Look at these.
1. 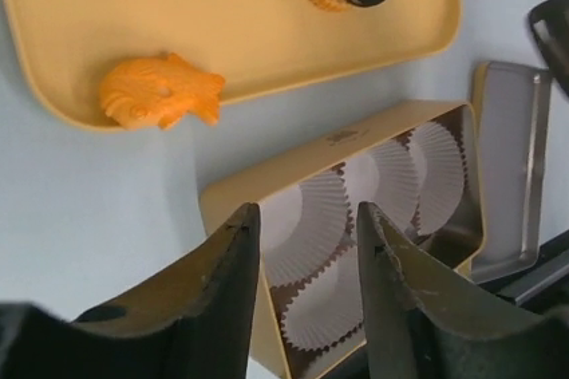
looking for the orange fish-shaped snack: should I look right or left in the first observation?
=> left
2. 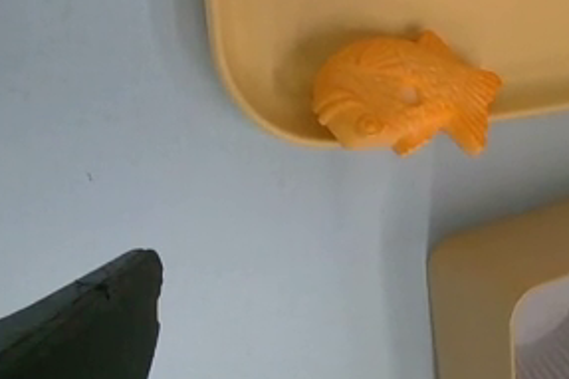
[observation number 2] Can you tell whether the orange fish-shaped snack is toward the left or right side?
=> right
